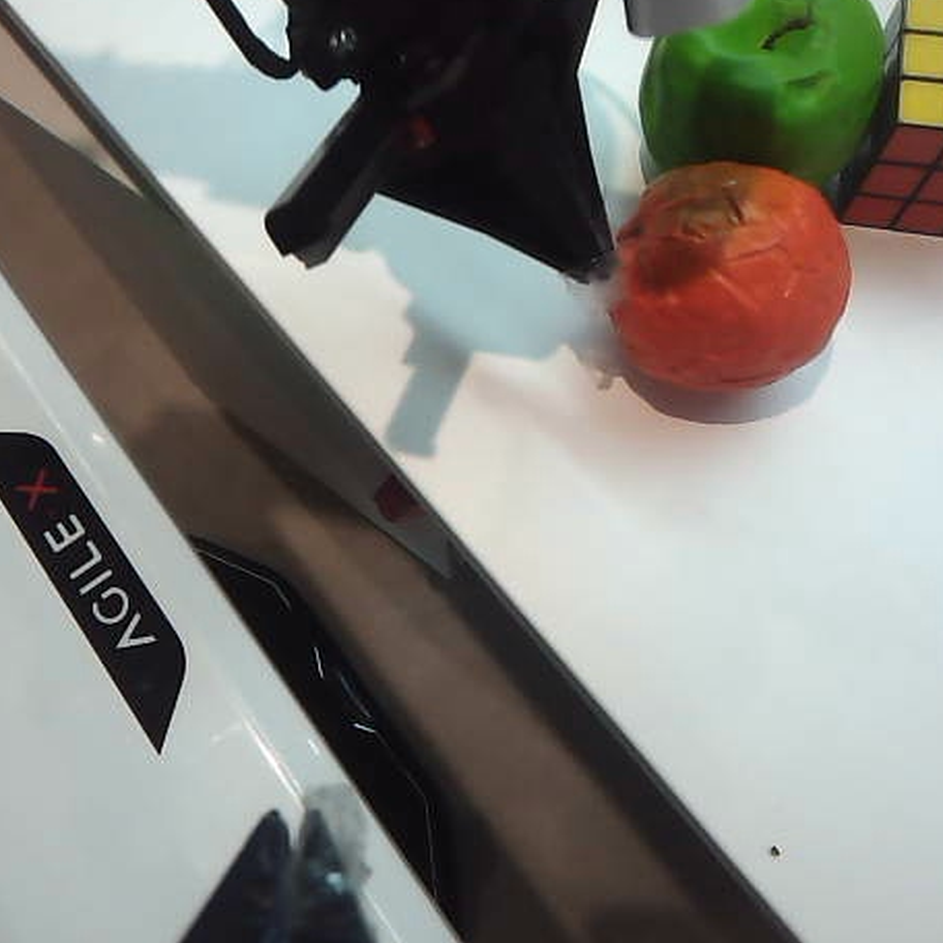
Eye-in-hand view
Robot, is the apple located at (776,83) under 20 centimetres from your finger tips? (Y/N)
N
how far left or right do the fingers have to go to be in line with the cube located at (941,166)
19.0 centimetres right
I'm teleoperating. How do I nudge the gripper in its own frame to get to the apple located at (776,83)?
12.7 centimetres right, 2.7 centimetres up and 25.8 centimetres forward
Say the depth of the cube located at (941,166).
31.7 centimetres
